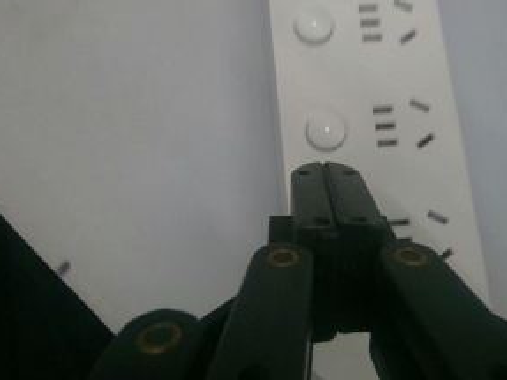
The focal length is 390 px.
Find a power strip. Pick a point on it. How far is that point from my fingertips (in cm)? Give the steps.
Where the fingertips would meet: at (310, 191), depth ≈ 11.2 cm
Power strip: at (368, 115), depth ≈ 14.1 cm
Ahead = object depth − fingertip depth = 14.1 − 11.2 = 2.9 cm
Right of the fingertips ≈ 2.3 cm
Down from the fingertips ≈ -2.6 cm
Distance = √(ahead² + right² + down²) = √(2.9² + 2.3² + (-2.6)²) = 4.5 cm
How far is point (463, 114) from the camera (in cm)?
18.0
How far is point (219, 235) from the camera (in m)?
0.16
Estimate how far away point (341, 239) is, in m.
0.08
